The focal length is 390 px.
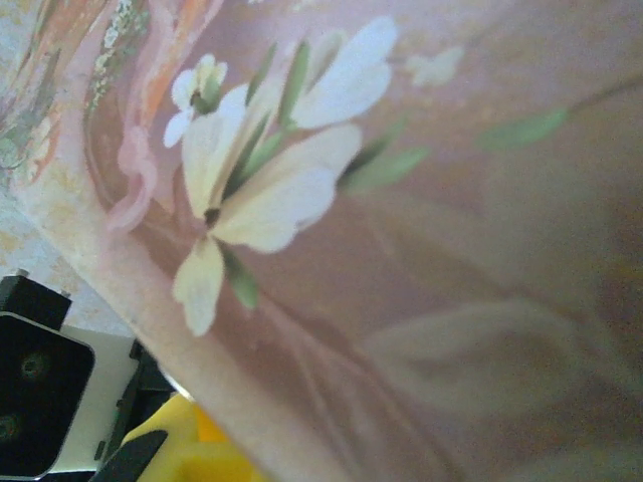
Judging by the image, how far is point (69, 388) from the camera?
0.437 ft

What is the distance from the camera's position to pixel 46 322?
5.09 inches

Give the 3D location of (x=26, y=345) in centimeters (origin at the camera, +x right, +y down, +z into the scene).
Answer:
(-9.5, 3.4, 12.3)

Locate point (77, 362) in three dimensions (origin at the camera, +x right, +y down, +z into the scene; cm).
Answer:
(-8.6, 4.3, 13.5)

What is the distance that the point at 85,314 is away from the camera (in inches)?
23.61

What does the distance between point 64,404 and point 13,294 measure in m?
0.04

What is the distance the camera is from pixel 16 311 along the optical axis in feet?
0.40

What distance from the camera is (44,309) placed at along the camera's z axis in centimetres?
12.9

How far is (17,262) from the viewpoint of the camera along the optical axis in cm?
53.7

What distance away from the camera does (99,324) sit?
615 millimetres

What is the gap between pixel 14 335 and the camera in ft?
0.40

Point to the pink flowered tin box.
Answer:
(422,201)
